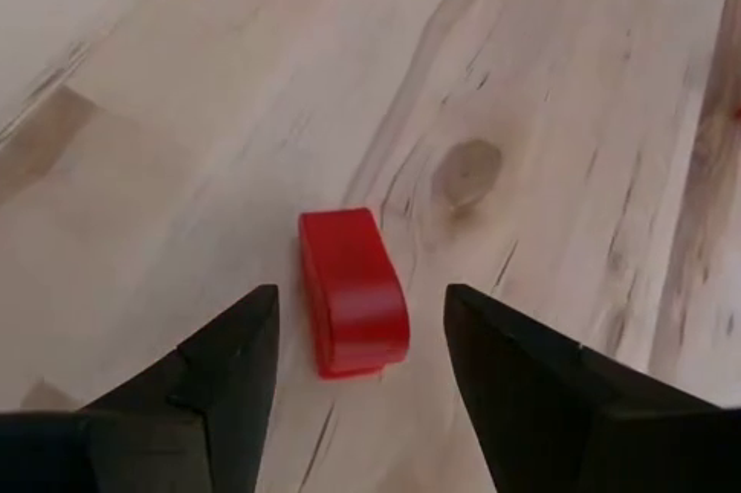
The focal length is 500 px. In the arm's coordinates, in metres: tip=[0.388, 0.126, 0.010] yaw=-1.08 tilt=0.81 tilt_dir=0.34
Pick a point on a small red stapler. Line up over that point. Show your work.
Small red stapler: at (352, 290)
Going straight down, the gripper lands at: (371, 301)
Gap right in the picture ~ -0.006 m
Gap up in the picture ~ 0.001 m
Picture right, in the arm's axes = (cos(yaw), sin(yaw)) = (cos(-1.08), sin(-1.08)) = (0.471, -0.882)
Picture up, in the arm's axes = (-sin(yaw), cos(yaw)) = (0.882, 0.471)
Move = gap right * picture right + gap up * picture up = -0.006 * (0.471, -0.882) + 0.001 * (0.882, 0.471) = (-0.002, 0.006) m
Target = tip + move = (0.388, 0.126) + (-0.002, 0.006) = (0.386, 0.132) m
Distance to move = sqrt((-0.002)**2 + 0.006**2) = 0.006 m
Lined up before moving (within 0.02 m)? 0.006 < 0.02, so yes
